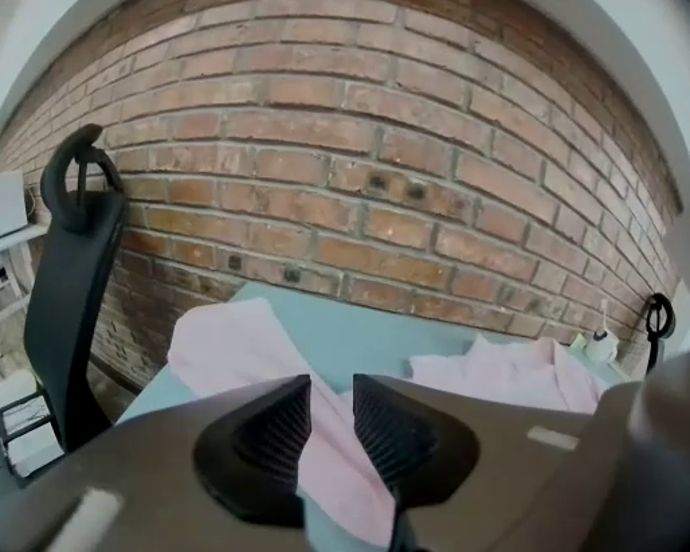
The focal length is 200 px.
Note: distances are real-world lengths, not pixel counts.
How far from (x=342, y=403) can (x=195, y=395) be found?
0.140 m

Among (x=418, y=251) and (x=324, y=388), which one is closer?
(x=324, y=388)

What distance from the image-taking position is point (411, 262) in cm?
33.0

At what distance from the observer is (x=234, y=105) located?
238 millimetres

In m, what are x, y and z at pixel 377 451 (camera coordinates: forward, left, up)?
(0.080, -0.018, -0.086)

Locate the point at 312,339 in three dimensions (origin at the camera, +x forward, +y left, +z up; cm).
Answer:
(25.7, 4.3, -8.3)

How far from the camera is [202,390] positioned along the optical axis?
0.482 ft

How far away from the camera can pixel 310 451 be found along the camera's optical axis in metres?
0.131

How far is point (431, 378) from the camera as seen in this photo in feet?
0.671

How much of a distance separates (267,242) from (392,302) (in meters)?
0.241

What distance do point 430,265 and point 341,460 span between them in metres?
0.298

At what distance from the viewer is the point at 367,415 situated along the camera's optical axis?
0.091 m

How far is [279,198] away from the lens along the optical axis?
0.971 feet

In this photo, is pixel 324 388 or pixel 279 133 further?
pixel 279 133

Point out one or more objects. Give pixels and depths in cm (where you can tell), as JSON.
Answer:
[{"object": "office chair", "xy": [67, 274]}, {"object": "table", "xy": [357, 335], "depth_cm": 28.6}, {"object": "brick wall", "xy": [371, 165], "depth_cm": 27.7}, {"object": "sleeve", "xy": [236, 349], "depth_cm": 20.4}]

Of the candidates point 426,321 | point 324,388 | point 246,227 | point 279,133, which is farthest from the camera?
point 426,321

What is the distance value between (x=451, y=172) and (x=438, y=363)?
10.72 inches

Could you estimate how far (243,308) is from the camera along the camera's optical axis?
0.262m
